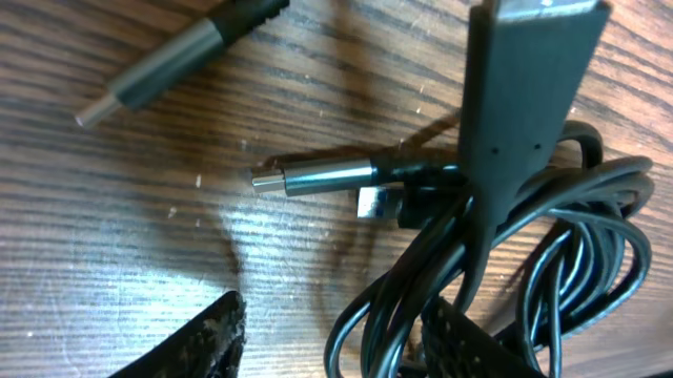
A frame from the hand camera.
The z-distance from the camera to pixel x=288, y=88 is 3.1 inches.
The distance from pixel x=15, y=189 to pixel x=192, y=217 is 1.4 inches.
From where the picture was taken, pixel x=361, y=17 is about 3.0 inches away.
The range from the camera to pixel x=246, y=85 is 3.0 inches.
